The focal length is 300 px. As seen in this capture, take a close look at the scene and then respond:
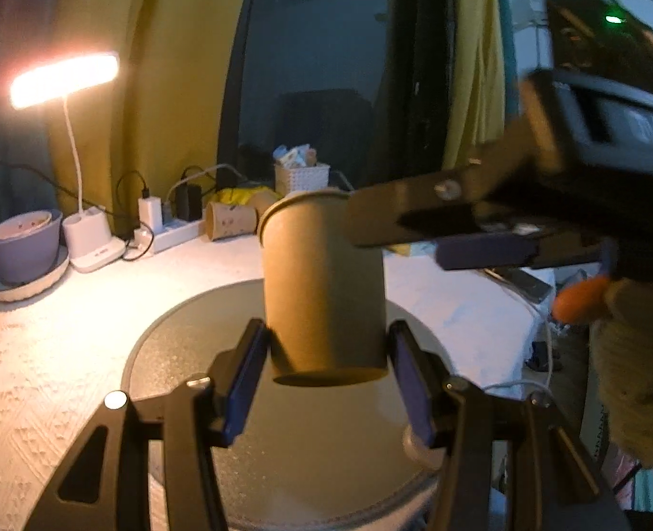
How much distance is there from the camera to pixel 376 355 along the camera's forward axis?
11.1 cm

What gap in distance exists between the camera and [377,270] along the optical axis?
0.13 metres

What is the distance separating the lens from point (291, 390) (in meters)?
0.23

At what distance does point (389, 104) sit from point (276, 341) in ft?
4.22

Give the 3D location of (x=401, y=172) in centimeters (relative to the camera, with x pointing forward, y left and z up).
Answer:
(118.2, -32.0, 39.7)

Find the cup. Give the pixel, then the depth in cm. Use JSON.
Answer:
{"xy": [322, 279], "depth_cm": 11.5}

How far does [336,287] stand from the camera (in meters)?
0.12

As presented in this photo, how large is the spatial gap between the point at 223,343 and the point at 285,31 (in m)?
0.79

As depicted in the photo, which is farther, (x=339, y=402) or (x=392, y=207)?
(x=339, y=402)

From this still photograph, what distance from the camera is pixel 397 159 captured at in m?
1.18

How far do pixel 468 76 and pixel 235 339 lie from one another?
120.5 cm

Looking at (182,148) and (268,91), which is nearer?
(182,148)

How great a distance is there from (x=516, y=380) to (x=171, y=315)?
0.38 meters

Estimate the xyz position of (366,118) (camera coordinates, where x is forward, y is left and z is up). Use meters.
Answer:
(1.094, -0.167, 0.604)

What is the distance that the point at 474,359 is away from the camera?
274 mm

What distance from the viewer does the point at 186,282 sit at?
371 mm

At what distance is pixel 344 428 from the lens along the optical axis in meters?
0.20

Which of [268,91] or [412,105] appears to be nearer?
[268,91]
